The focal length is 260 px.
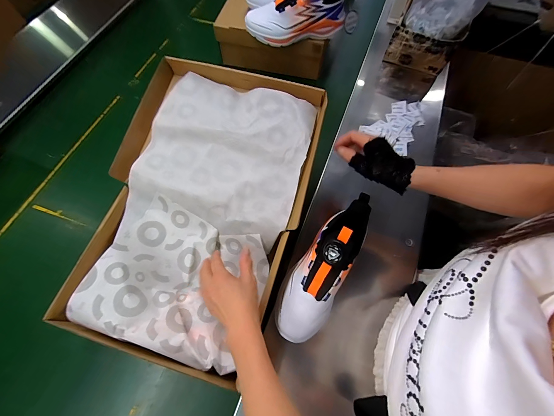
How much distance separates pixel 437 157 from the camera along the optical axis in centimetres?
79.5

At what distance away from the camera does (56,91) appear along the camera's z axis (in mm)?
737

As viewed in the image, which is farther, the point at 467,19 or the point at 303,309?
the point at 467,19

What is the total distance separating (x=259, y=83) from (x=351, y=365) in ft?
1.867

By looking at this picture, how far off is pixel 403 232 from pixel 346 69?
53.6 centimetres

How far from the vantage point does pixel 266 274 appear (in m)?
0.487

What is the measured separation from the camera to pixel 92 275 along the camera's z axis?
0.403 meters

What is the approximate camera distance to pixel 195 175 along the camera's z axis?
0.470 meters

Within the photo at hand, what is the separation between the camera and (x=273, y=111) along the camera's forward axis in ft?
1.546

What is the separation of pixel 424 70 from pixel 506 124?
65.9 centimetres

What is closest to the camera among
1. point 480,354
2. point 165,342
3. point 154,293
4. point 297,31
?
point 480,354

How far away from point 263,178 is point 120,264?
27.7 cm

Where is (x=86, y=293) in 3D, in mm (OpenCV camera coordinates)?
(-288, 129, 393)

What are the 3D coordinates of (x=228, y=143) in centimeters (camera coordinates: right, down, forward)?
(-8.7, -11.6, 47.1)

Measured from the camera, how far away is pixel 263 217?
454 mm

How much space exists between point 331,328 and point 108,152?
735 mm

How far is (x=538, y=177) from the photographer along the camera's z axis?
0.333 m

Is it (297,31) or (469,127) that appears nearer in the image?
(297,31)

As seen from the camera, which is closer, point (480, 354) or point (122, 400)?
point (480, 354)

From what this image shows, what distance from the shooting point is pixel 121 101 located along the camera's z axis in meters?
0.723

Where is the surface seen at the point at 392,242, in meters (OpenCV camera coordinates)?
(0.288, 0.085, 0.647)

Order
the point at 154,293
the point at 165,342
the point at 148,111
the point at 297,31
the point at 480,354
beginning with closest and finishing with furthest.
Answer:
the point at 480,354
the point at 165,342
the point at 154,293
the point at 148,111
the point at 297,31

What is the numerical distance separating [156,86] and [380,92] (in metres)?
0.660
